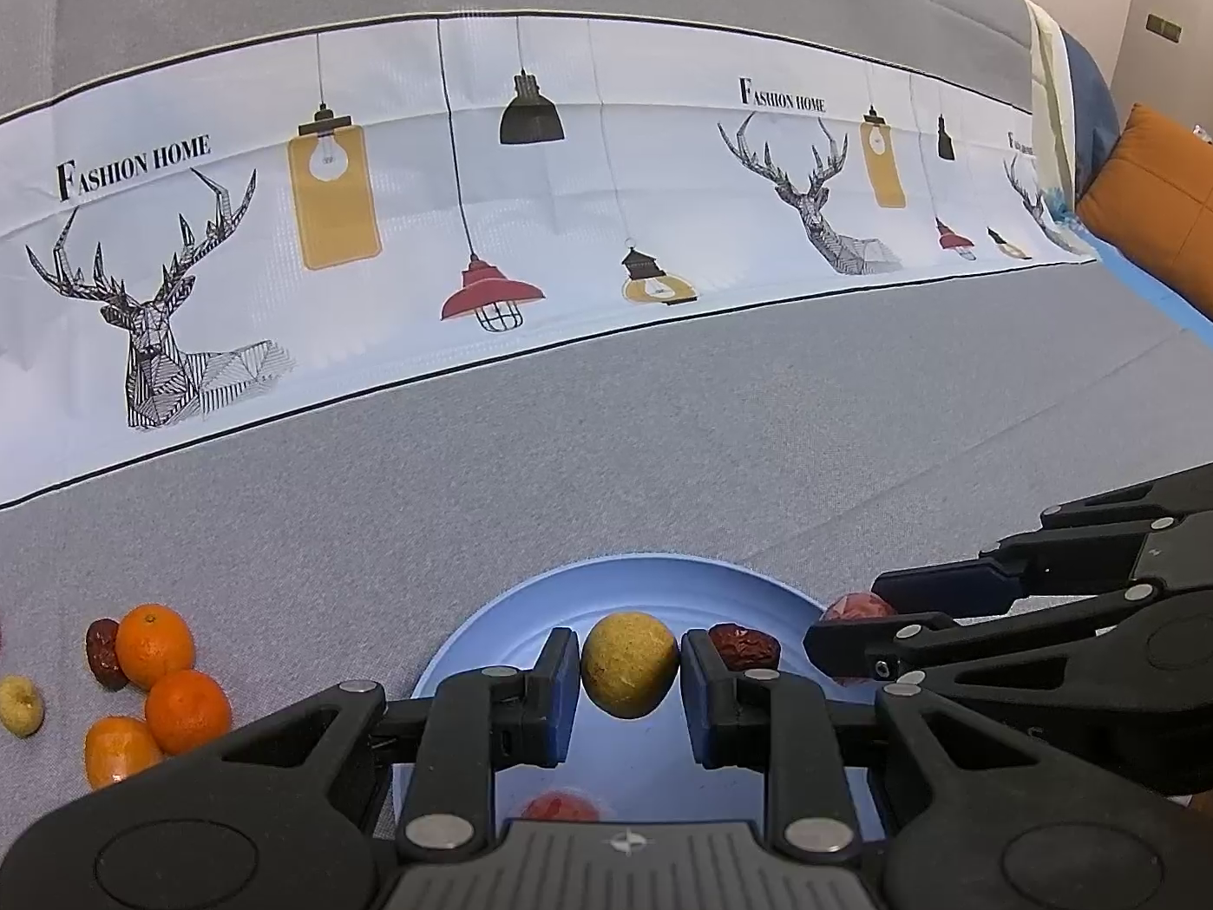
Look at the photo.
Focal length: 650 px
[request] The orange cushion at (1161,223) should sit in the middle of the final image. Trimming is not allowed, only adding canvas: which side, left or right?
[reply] right
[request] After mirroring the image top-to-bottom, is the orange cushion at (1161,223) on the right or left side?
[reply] right
